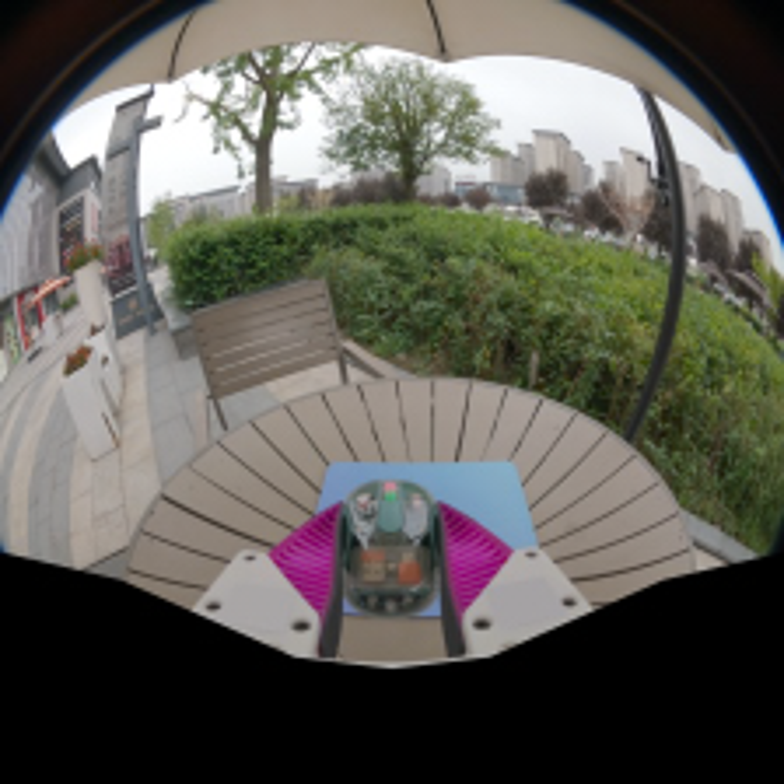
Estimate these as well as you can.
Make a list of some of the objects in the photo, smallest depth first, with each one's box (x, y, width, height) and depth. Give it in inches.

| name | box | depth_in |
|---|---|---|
| blue mat | [318, 462, 221, 88] | 14.1 |
| brown wooden chair | [192, 280, 196, 150] | 34.8 |
| green tree | [525, 168, 42, 38] | 170.4 |

